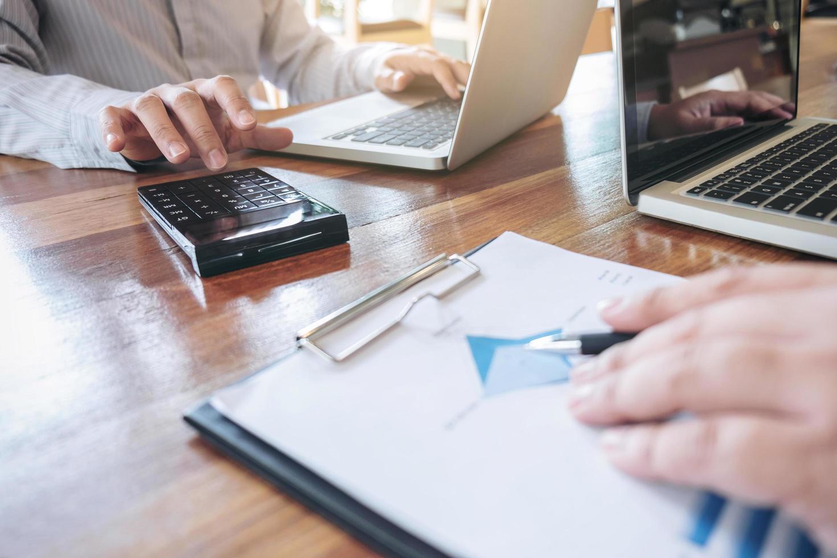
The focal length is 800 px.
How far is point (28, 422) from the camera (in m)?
0.380
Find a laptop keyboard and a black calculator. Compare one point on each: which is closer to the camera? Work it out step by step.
Laptop keyboard: pixel (409, 127), depth ≈ 74.1 cm
Black calculator: pixel (241, 220), depth ≈ 52.1 cm
Depths: 52.1 < 74.1
Answer: black calculator
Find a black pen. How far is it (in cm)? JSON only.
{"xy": [579, 343], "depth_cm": 38.6}
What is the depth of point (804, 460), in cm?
29.6
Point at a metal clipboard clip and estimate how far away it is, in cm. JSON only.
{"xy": [380, 299], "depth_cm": 43.9}
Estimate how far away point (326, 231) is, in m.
0.525
